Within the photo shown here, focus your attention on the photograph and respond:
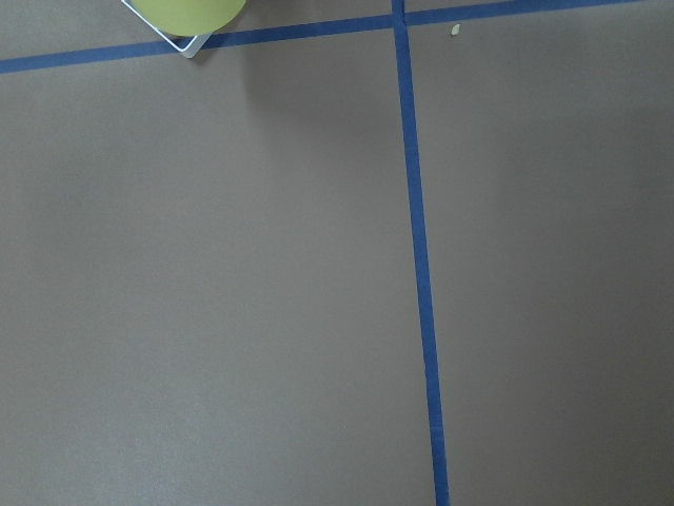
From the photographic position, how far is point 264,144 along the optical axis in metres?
0.364

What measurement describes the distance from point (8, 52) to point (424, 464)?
1.454 ft

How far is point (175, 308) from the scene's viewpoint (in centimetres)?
37.1

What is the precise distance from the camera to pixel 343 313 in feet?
1.201

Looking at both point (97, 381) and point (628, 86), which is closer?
point (628, 86)

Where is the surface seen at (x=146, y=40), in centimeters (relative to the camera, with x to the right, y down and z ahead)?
(-14.2, -16.1, 36.5)

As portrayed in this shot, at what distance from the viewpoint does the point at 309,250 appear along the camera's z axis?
0.366 metres

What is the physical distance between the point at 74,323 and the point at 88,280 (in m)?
0.035

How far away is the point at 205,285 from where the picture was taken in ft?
1.213

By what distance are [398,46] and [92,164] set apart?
0.245 metres

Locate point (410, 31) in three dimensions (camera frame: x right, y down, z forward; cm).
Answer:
(5.3, -16.4, 35.7)

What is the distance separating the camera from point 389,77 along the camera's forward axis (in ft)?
1.176

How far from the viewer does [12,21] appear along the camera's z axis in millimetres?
369

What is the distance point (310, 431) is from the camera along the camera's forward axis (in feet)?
1.216

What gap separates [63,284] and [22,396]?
9.5cm

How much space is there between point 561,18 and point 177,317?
0.357 m

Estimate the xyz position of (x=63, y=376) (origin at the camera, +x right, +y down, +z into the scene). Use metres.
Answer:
(-0.211, 0.093, 0.377)

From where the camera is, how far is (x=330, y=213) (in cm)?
36.4

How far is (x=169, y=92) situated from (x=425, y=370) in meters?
0.282
